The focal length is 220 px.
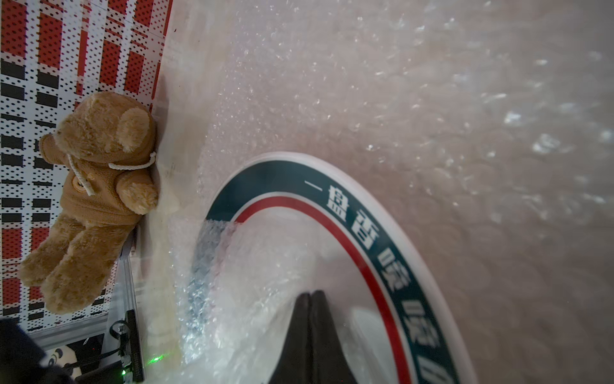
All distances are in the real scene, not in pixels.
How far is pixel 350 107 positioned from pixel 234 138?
0.110 metres

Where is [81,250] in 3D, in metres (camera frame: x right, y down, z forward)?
(-0.338, 0.085, 0.322)

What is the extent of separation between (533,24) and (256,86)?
0.146 m

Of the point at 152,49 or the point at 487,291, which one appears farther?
the point at 152,49

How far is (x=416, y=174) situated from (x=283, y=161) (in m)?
0.068

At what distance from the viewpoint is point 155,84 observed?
44.9cm

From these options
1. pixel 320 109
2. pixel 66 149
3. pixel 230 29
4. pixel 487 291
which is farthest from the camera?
pixel 66 149

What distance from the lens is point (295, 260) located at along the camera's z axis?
117 mm

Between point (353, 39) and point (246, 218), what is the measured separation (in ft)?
0.382

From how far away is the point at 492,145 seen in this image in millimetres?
67

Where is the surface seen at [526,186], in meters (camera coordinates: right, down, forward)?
(0.062, -0.001, 0.061)

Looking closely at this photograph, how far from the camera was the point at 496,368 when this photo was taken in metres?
0.063

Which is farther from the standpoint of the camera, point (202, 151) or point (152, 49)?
point (152, 49)

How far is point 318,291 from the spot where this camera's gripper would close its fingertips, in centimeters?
1.0

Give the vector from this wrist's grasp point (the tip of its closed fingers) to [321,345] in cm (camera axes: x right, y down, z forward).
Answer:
(0.4, -0.4, -2.6)

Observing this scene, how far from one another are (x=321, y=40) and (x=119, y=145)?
0.350m

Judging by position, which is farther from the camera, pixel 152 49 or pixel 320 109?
pixel 152 49

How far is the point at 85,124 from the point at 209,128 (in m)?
0.231

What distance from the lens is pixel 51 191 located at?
427mm

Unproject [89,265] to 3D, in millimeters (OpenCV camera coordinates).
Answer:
(-324, 106, 319)

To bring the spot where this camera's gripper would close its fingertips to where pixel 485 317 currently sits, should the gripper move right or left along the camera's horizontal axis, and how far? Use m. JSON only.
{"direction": "right", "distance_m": 0.054}

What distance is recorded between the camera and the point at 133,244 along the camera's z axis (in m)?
0.431

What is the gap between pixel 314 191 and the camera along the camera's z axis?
10.5 cm

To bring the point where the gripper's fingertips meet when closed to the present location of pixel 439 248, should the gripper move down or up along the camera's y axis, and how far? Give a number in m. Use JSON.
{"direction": "up", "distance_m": 0.032}

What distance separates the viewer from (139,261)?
0.388 meters

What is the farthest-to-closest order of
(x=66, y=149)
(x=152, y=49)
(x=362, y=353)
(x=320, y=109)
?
1. (x=152, y=49)
2. (x=66, y=149)
3. (x=320, y=109)
4. (x=362, y=353)

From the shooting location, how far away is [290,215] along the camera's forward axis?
0.391 feet
